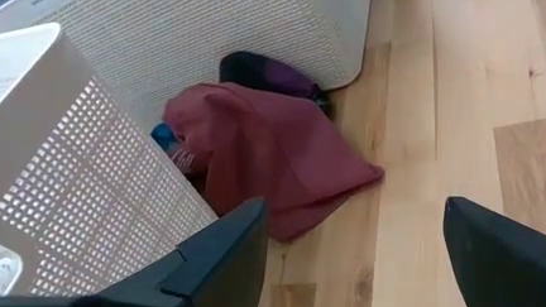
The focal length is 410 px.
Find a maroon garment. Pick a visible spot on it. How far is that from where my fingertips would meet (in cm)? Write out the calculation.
Where the fingertips would meet: at (355, 220), depth ~ 11.0 cm
Maroon garment: at (269, 149), depth ~ 32.0 cm
Forward = object depth - fingertip depth = 32.0 - 11.0 = 21.0 cm
Right of the fingertips ~ -4.7 cm
Down from the fingertips ~ -1.8 cm
Total distance = sqrt(forward**2 + right**2 + down**2) = sqrt(21.0**2 + (-4.7)**2 + (-1.8)**2) = 21.6 cm
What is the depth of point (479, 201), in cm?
27.5
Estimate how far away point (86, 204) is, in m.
0.210
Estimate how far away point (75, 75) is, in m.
0.206
